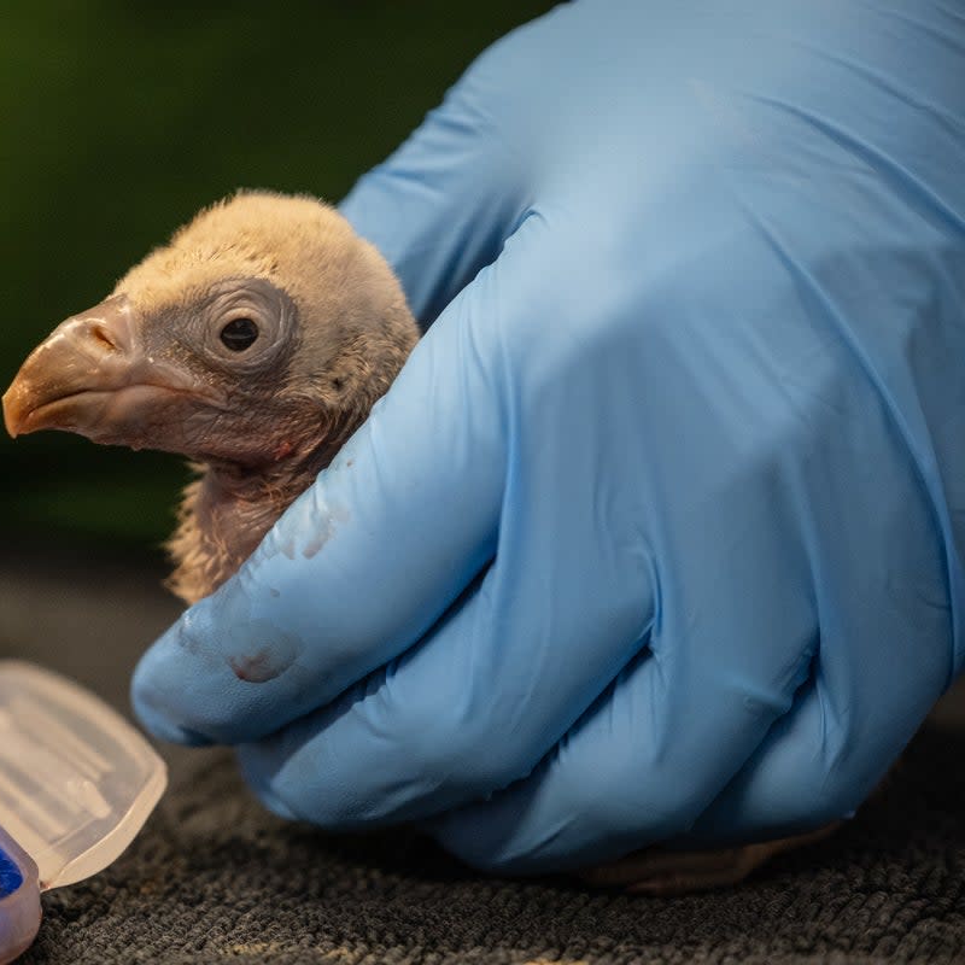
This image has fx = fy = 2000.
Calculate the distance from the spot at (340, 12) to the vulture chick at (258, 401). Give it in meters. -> about 0.165 meters
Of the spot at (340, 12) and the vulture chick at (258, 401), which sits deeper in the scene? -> the spot at (340, 12)
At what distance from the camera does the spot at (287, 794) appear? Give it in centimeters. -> about 35.2 centimeters
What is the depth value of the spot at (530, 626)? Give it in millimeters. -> about 325 millimeters
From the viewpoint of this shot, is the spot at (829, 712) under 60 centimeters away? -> yes
